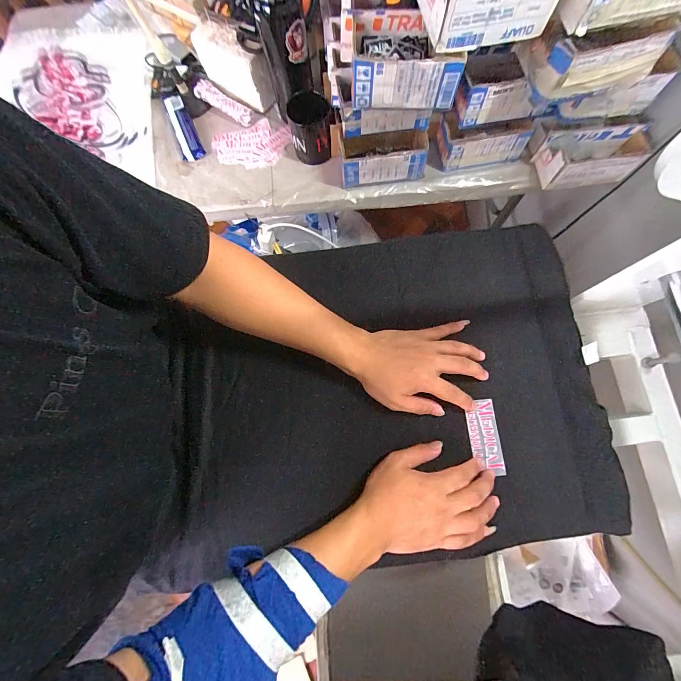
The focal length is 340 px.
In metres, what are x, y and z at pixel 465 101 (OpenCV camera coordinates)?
(0.206, -0.395, 0.528)

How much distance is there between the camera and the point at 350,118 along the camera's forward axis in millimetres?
532

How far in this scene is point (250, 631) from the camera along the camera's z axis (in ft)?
0.94

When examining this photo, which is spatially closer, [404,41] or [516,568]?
[404,41]

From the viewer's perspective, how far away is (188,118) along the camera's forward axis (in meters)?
0.71

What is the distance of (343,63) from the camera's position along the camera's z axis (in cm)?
51.5

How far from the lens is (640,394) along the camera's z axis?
53.7 centimetres

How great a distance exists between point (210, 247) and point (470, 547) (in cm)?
43.2

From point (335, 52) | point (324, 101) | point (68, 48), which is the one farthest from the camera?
point (68, 48)

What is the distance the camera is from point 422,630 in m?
0.45

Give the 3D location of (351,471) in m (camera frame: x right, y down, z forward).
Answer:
(0.015, 0.164, 0.437)

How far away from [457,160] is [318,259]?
0.37 meters

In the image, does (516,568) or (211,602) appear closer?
(211,602)

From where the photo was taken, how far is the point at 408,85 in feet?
1.48

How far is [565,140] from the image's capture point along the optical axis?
576 mm

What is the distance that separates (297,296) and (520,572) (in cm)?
100.5

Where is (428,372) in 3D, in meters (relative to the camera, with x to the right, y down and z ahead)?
(0.104, 0.036, 0.391)

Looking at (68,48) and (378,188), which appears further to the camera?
(68,48)

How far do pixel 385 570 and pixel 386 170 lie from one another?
2.133ft

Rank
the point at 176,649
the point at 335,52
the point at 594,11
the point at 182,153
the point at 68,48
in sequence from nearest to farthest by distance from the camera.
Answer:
1. the point at 176,649
2. the point at 594,11
3. the point at 335,52
4. the point at 182,153
5. the point at 68,48

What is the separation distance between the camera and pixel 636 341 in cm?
54.8

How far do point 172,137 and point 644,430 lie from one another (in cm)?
104.1
